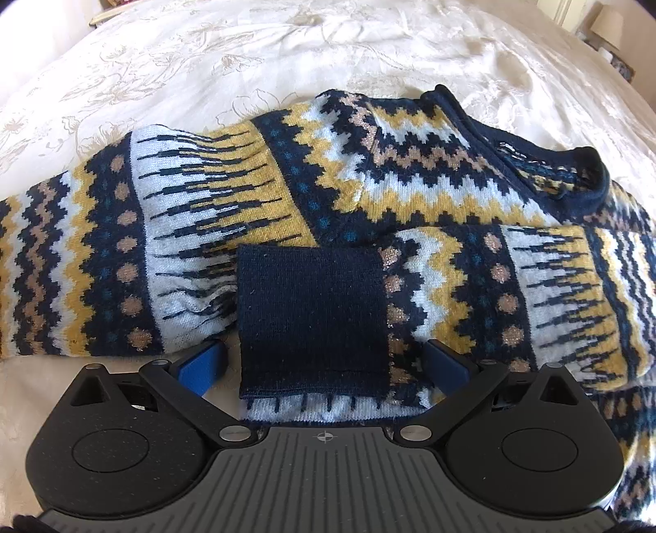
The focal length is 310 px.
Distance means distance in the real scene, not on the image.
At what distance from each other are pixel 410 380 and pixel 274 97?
198 mm

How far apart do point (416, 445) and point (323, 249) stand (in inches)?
3.72

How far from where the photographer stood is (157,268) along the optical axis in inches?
4.94

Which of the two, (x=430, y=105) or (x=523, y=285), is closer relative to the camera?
(x=523, y=285)

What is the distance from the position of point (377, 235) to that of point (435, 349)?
63 mm

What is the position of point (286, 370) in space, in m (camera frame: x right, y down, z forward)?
(-0.015, 0.037, 0.113)

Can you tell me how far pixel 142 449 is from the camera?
4.9 centimetres

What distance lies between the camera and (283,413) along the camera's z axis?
10.7 centimetres

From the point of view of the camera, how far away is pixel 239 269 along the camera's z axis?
0.126m

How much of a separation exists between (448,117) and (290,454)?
0.223m

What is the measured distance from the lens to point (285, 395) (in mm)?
110

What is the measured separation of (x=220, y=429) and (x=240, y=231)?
0.097 meters

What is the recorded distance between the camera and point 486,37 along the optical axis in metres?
0.356

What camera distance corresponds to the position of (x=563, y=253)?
0.150 m

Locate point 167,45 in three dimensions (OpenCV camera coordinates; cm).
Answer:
(-18.6, -27.1, 24.7)

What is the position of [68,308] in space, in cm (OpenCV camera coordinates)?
(-13.1, 1.7, 11.4)

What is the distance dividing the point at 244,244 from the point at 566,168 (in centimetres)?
26.6

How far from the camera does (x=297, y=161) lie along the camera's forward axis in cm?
16.2

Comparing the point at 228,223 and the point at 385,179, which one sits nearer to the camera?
the point at 228,223

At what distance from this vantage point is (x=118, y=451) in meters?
0.046

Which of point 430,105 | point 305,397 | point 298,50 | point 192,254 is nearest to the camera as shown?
point 305,397

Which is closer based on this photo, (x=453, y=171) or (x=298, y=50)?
(x=453, y=171)

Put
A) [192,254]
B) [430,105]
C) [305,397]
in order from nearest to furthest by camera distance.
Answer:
[305,397]
[192,254]
[430,105]
